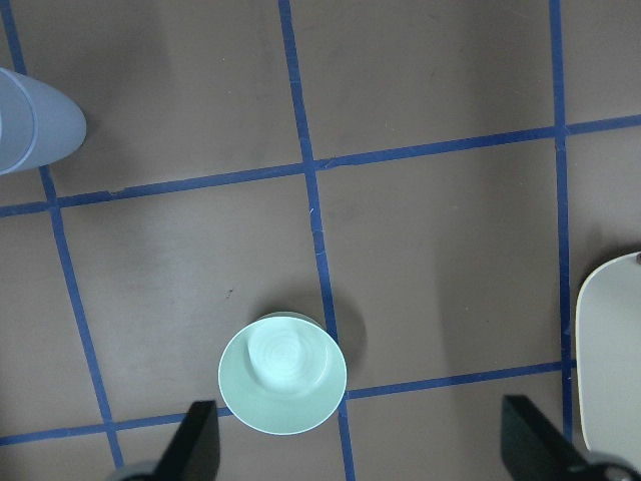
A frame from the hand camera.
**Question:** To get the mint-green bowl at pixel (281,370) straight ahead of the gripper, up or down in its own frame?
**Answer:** Down

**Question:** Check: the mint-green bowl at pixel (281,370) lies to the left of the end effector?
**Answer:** Yes

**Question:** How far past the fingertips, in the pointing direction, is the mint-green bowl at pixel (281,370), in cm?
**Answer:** 30.5cm

